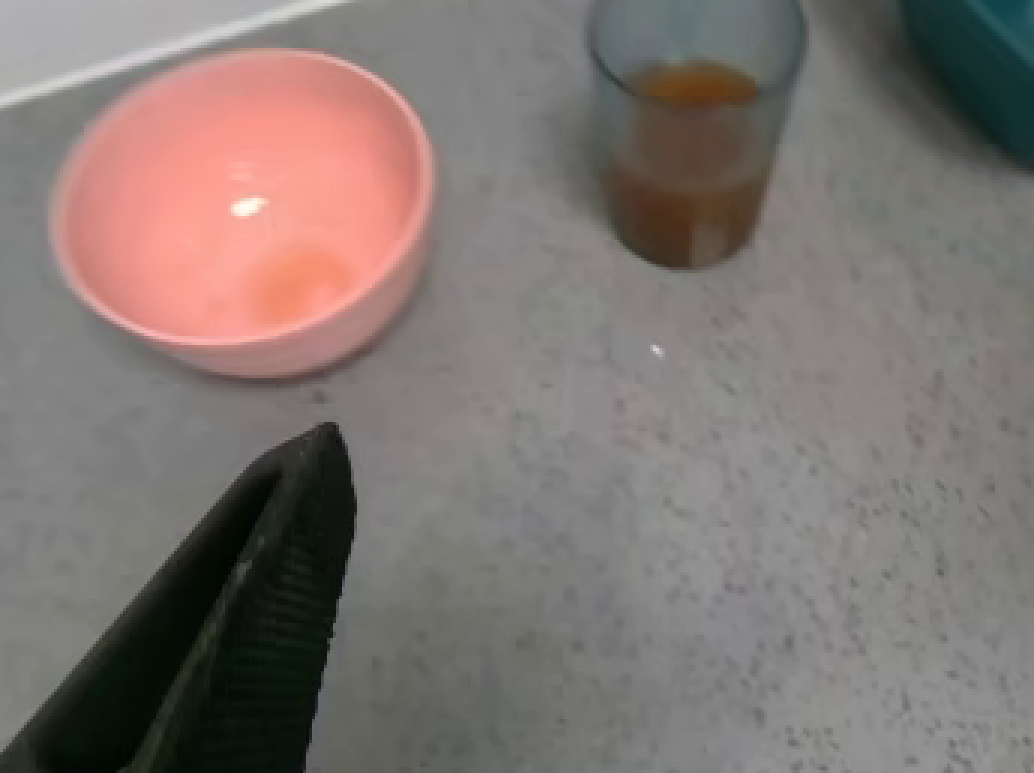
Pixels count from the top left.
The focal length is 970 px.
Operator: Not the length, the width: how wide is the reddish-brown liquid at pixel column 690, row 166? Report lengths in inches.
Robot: 2.6 in.
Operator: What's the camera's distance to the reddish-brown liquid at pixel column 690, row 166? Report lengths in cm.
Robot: 38.2 cm.
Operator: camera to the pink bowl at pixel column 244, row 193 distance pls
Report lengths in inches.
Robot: 17.0 in.
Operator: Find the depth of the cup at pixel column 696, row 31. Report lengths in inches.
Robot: 15.7 in.
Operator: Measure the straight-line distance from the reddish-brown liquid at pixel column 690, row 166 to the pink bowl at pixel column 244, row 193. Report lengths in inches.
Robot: 8.0 in.
